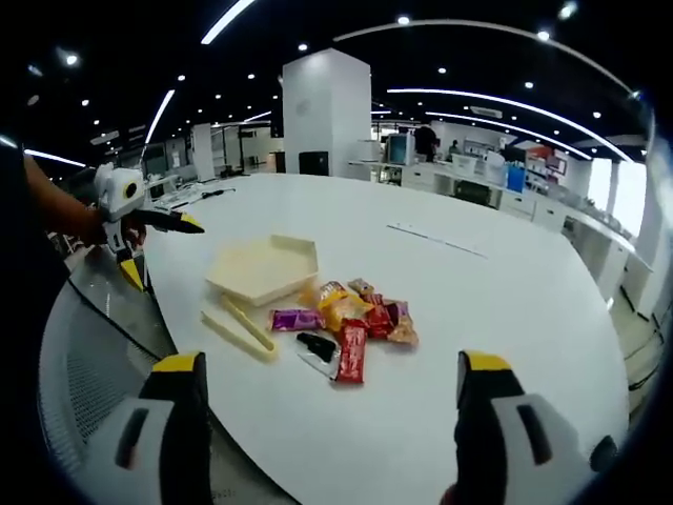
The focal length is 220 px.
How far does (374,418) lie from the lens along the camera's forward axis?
0.573ft

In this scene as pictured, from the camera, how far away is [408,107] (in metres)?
5.318

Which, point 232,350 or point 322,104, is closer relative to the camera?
point 232,350

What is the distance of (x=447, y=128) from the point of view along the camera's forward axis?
5612 mm

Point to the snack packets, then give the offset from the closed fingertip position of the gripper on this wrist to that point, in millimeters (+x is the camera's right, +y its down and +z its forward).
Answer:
[351,321], offset (14, 23, 142)

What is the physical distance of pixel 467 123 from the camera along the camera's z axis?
507.2 cm

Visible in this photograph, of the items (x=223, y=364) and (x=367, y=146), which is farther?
(x=367, y=146)

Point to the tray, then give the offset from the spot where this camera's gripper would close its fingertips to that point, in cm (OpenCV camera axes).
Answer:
(263, 267), offset (-14.5, -3.8, 29.2)

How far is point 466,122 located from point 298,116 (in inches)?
223.30

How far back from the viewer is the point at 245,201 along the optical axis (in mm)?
925

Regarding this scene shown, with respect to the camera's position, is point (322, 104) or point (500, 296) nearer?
point (500, 296)

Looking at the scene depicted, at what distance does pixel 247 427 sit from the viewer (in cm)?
16.1

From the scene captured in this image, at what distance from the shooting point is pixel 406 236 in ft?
1.817

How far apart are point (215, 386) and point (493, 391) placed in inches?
10.31

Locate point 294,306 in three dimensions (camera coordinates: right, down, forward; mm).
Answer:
(-56, 73, 327)

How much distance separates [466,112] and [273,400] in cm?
758.1

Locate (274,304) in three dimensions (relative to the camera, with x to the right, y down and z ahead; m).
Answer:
(-0.088, 0.071, 0.332)

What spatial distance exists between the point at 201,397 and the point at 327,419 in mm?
158

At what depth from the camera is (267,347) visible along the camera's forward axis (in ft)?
0.839

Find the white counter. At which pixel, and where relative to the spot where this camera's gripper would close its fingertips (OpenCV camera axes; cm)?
(473, 305), offset (22.6, 2.3, 18.2)
